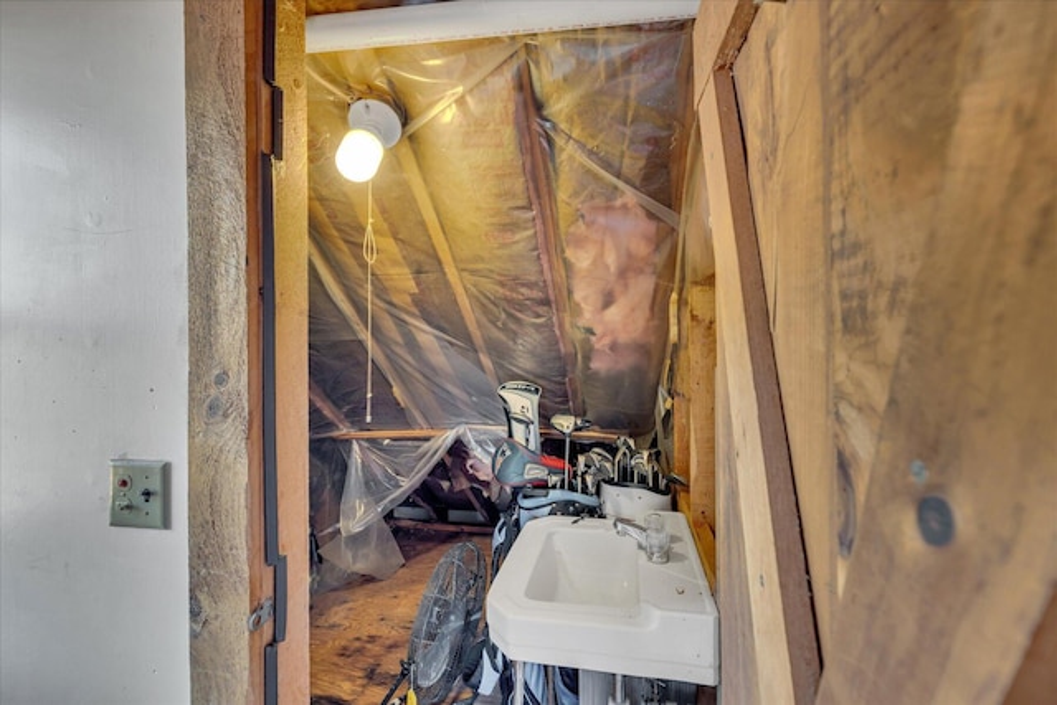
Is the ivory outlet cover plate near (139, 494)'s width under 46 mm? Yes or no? No
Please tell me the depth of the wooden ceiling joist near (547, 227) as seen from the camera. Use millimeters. 1842 mm
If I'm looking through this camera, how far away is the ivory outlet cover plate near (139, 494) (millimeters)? 858 mm
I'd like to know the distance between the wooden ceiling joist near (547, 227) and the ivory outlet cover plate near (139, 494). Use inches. 53.6 in
